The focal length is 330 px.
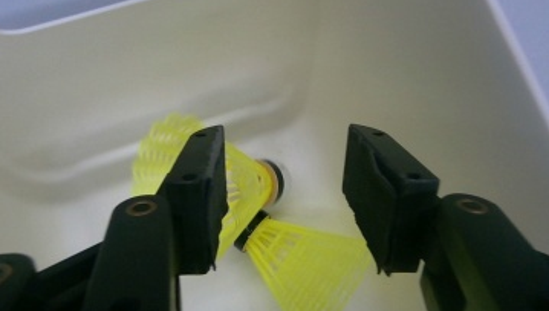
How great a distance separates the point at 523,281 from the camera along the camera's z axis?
5.6cm

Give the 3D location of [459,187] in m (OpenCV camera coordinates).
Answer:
(0.060, 0.011, 0.110)

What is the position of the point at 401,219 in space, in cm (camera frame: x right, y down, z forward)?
(3.0, 1.5, 8.0)

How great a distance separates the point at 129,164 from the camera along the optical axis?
0.648ft

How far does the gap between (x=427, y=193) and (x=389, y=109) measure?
2.37 inches

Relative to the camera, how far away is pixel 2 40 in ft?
0.390

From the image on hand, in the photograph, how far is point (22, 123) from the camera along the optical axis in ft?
0.528

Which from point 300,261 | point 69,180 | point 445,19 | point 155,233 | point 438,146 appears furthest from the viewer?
point 69,180

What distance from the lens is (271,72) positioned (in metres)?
0.206

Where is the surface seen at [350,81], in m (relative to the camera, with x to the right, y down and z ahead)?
(0.034, -0.033, 0.150)

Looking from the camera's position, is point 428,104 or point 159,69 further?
point 159,69

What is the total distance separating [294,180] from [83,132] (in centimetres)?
12.9

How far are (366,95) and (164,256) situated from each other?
111 mm

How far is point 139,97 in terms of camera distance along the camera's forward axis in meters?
0.187

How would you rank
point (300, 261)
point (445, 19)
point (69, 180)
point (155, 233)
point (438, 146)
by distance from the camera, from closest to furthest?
point (155, 233) → point (445, 19) → point (438, 146) → point (300, 261) → point (69, 180)

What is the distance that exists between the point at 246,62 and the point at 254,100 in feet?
0.090

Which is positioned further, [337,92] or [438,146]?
[337,92]

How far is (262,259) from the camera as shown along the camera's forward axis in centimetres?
17.1

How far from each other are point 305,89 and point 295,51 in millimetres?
27

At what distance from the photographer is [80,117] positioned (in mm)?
180

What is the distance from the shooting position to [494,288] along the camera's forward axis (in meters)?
0.054

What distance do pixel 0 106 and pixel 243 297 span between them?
157 millimetres

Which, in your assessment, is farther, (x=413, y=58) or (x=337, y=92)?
(x=337, y=92)
